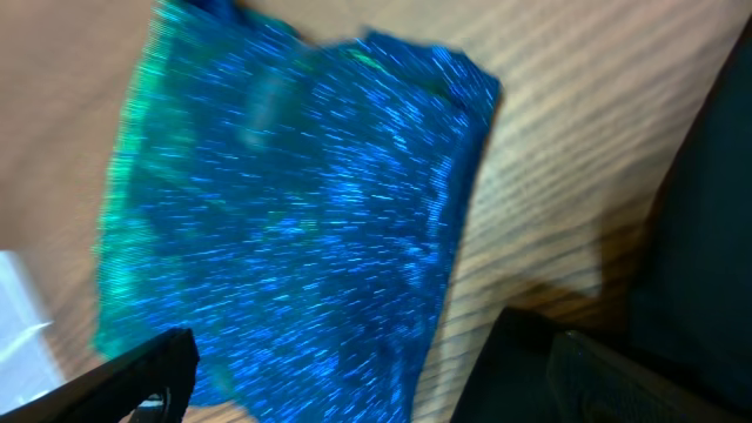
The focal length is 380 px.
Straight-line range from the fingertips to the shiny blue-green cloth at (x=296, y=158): 0.143 m.
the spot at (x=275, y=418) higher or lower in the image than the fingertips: Lower.
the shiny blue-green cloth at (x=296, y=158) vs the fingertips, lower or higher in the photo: Higher.
